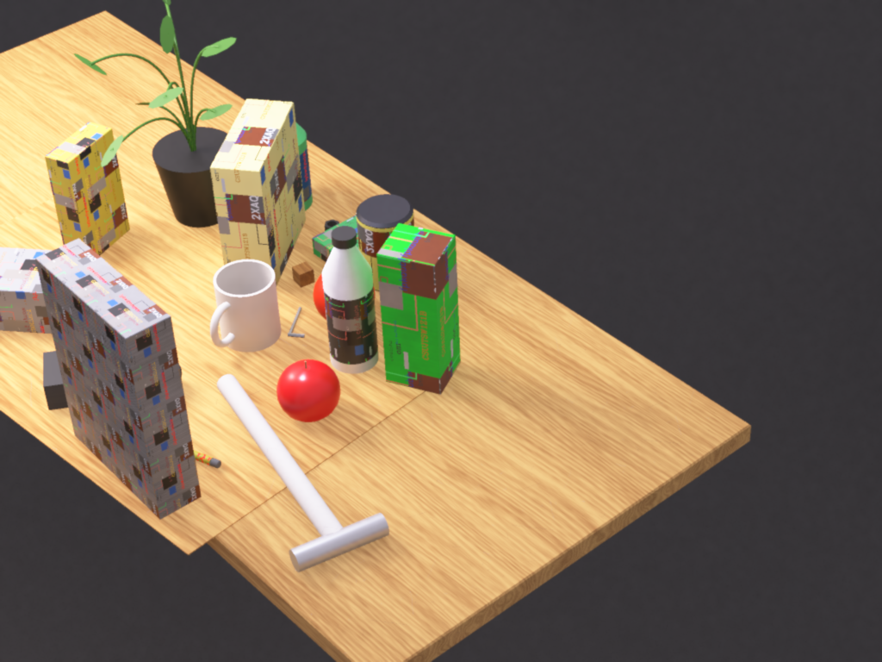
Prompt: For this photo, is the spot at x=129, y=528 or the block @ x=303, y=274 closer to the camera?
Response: block @ x=303, y=274

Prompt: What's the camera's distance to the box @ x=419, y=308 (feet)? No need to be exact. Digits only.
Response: 7

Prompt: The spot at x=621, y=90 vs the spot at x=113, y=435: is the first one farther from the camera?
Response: yes

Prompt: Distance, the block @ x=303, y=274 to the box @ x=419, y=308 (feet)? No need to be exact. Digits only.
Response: 1

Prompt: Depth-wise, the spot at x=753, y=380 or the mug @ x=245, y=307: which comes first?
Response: mug @ x=245, y=307

